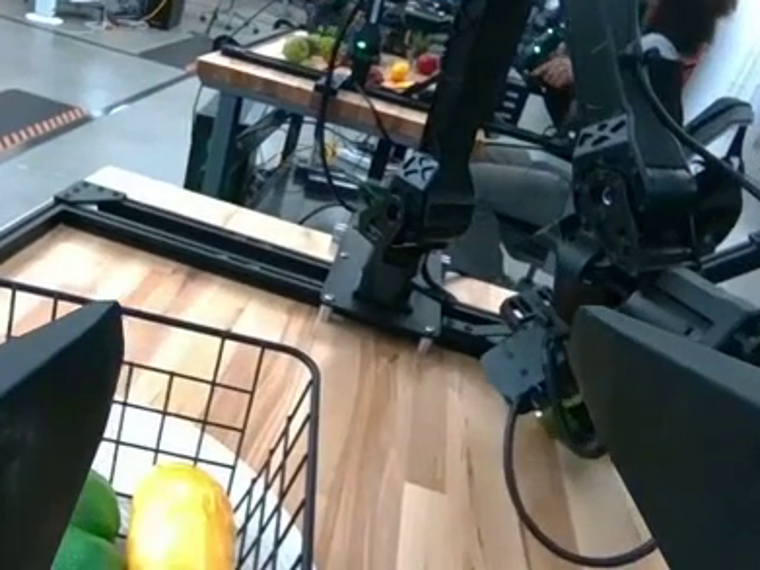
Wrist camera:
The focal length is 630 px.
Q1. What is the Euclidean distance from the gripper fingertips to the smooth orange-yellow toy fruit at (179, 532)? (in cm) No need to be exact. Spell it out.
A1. twenty-six centimetres

